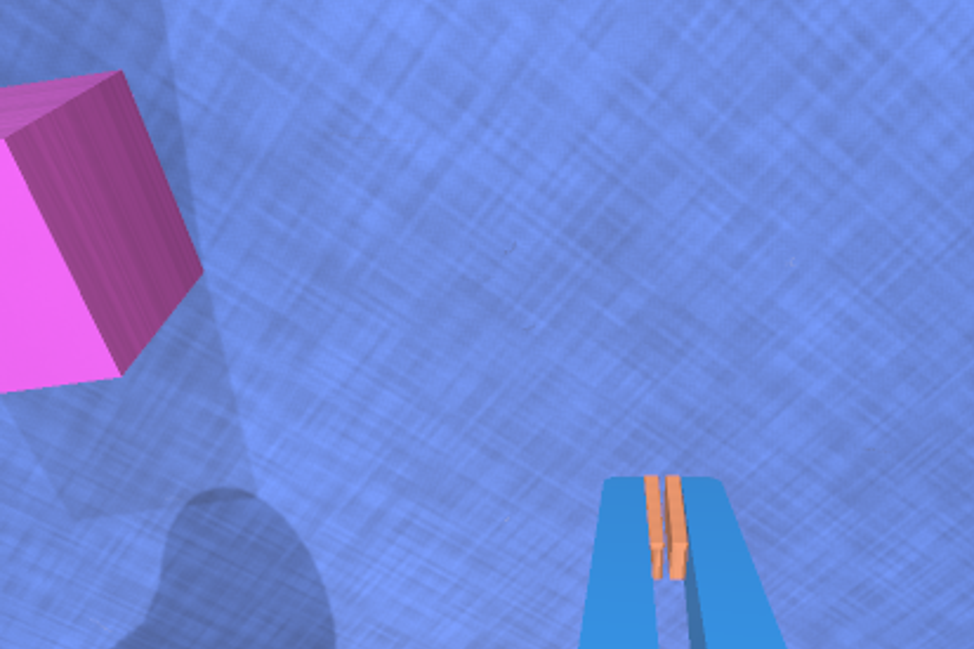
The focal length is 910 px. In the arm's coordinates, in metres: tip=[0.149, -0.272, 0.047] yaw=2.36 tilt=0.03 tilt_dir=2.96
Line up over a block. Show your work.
Block: pixel (83, 234)
Going straight down, the gripper lands at: (629, 258)
Gap right in the picture ≈ -0.096 m
Gap up in the picture ≈ 0.020 m
Picture right, in the arm's axes = (cos(yaw), sin(yaw)) = (cos(2.36), sin(2.36)) = (-0.710, 0.704)
Picture up, in the arm's axes = (-sin(yaw), cos(yaw)) = (-0.704, -0.710)
Move = gap right * picture right + gap up * picture up = -0.096 * (-0.710, 0.704) + 0.020 * (-0.704, -0.710) = (0.054, -0.082) m
New position = tip + move = (0.149, -0.272) + (0.054, -0.082) = (0.203, -0.354) m
Length of the move = sqrt(0.054^2 + (-0.082)^2) = 0.098 m
Lined up already (within 0.02 m)? 0.098 >= 0.02, so no
